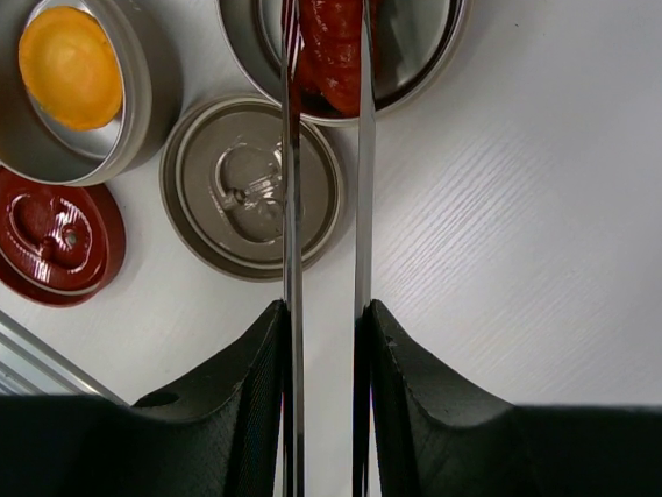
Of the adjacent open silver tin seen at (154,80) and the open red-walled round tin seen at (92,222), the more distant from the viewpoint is the open red-walled round tin.
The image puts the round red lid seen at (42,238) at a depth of 13.1 in.
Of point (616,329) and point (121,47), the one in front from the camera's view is point (121,47).
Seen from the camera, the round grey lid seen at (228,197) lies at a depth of 11.3 in.
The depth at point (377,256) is 11.4 in.
